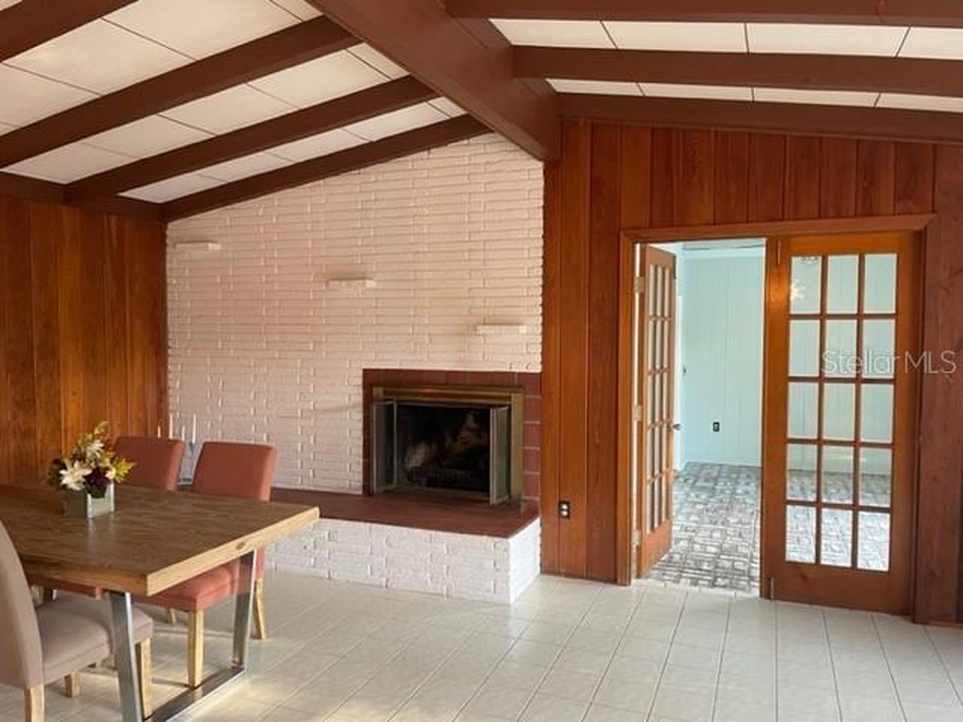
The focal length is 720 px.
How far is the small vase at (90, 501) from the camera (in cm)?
285.0
